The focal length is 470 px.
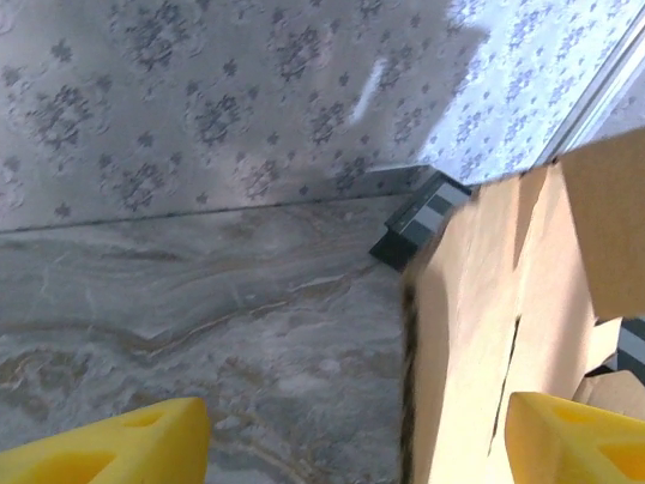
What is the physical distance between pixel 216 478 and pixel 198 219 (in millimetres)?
239

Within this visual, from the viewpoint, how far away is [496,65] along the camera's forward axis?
1.799ft

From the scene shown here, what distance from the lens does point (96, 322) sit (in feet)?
1.094

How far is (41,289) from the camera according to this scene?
34.0 cm

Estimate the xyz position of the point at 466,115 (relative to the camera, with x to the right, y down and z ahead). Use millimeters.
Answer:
(183, -160, 587)

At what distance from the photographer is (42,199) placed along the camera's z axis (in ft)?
1.201

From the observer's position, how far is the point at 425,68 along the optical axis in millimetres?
489

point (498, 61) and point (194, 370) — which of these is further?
point (498, 61)

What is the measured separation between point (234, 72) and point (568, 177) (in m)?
0.306

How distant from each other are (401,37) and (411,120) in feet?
0.365

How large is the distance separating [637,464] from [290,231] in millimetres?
423

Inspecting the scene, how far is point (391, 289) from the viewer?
465 millimetres

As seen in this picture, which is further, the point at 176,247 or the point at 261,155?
the point at 261,155

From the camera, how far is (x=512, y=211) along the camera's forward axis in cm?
11.5

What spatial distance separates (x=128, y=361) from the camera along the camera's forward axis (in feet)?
1.047

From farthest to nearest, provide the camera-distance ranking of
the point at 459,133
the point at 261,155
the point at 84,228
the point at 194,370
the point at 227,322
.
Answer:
the point at 459,133 > the point at 261,155 > the point at 84,228 > the point at 227,322 > the point at 194,370

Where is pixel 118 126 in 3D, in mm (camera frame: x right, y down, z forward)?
(-152, -86, 357)

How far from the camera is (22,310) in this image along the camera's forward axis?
32.2cm

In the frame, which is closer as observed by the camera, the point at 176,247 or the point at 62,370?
the point at 62,370

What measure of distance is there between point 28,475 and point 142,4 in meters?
0.314

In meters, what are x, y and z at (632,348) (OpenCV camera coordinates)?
(0.312, 0.107, 0.453)

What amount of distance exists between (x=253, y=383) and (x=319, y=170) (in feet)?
0.833

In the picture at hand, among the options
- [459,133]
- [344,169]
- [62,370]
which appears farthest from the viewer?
[459,133]
